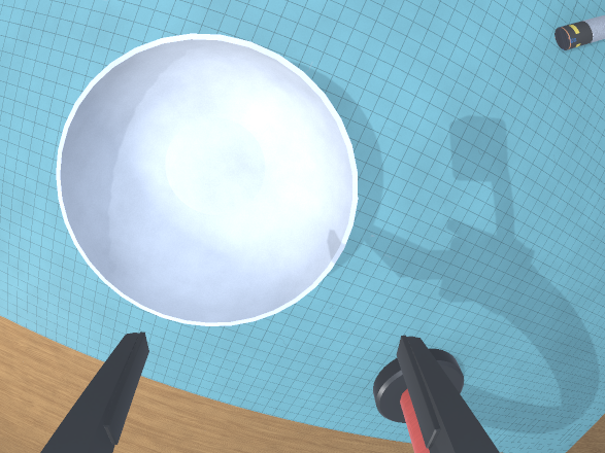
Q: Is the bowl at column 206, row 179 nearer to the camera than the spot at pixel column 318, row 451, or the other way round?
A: bowl at column 206, row 179
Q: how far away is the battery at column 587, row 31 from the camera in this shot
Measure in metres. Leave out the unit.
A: 0.224
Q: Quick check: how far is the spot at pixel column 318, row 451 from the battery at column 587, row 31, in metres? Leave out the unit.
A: 1.617
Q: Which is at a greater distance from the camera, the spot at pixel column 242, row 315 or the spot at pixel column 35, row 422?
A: spot at pixel column 35, row 422
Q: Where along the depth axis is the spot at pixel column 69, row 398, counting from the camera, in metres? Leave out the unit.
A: 1.291
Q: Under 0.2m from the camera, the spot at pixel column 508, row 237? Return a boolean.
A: False
